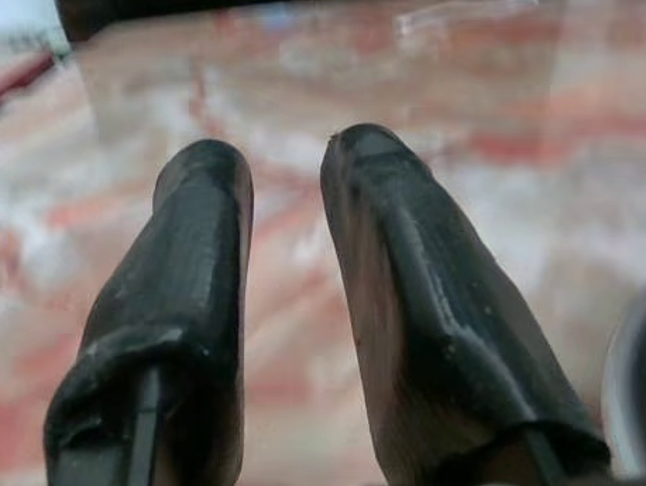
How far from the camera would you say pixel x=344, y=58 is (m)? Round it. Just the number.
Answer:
0.58
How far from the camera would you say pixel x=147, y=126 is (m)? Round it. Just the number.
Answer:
0.48
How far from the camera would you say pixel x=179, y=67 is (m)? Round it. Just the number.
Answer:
0.63
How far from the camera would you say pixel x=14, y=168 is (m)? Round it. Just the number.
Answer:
0.44
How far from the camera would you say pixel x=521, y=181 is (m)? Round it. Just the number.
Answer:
0.34
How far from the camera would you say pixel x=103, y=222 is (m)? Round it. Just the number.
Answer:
0.35
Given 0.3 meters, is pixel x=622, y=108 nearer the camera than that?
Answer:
no
